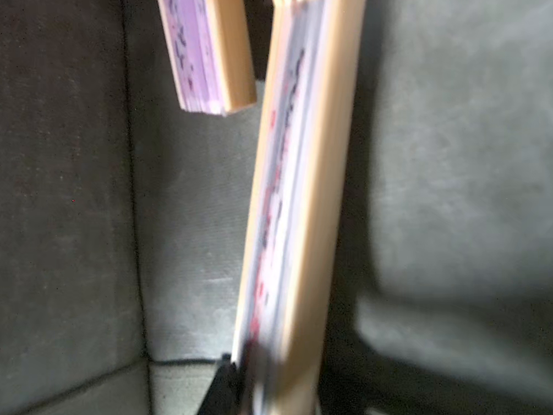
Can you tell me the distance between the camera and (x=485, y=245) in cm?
6.0

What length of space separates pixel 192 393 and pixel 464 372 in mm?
99

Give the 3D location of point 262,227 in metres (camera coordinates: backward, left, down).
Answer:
(-0.089, 0.003, 0.004)

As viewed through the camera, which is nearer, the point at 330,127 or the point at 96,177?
the point at 330,127

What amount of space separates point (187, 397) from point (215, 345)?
0.027 meters

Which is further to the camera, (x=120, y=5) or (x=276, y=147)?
(x=120, y=5)

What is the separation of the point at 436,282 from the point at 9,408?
12.0cm

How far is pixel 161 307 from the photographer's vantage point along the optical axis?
0.144 metres

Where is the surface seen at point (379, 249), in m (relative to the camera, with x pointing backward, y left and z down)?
(-0.077, -0.021, 0.008)

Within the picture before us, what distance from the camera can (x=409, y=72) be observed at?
0.209 ft

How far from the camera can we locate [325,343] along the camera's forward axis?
9.3 centimetres

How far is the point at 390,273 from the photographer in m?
0.076

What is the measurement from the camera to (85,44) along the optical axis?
0.442 feet

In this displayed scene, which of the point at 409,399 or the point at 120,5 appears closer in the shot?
the point at 409,399

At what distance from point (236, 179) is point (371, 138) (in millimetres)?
49

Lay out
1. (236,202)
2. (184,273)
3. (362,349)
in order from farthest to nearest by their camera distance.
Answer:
1. (184,273)
2. (236,202)
3. (362,349)

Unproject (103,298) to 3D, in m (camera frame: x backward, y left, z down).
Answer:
(-0.138, 0.063, 0.030)

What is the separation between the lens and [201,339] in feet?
0.429

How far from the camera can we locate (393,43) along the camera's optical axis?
0.066 metres

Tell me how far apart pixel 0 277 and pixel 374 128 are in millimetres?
111

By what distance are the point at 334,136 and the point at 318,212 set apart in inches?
0.57

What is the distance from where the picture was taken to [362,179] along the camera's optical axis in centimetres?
7.8

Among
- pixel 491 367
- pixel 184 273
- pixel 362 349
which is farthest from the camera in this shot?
pixel 184 273
